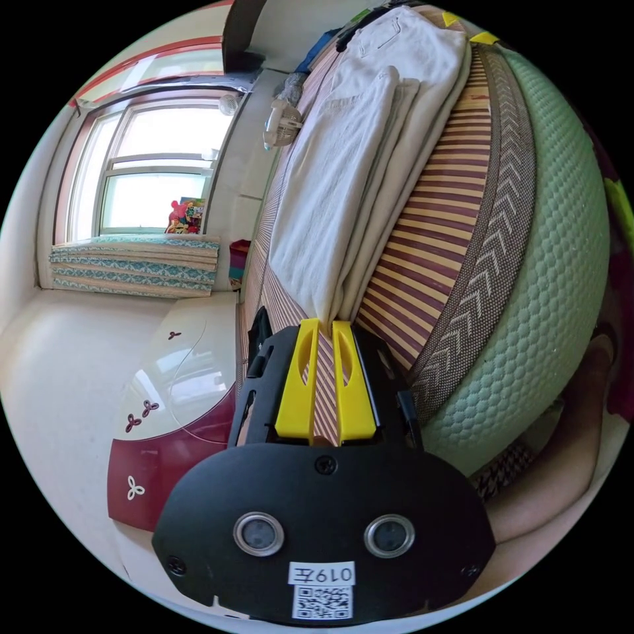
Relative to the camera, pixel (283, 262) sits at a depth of 346 mm.
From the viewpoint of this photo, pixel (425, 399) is 150 mm away.
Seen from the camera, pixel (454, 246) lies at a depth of 132 mm.
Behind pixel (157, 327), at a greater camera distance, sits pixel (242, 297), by 660 mm.
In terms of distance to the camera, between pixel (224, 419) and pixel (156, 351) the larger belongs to pixel (156, 351).
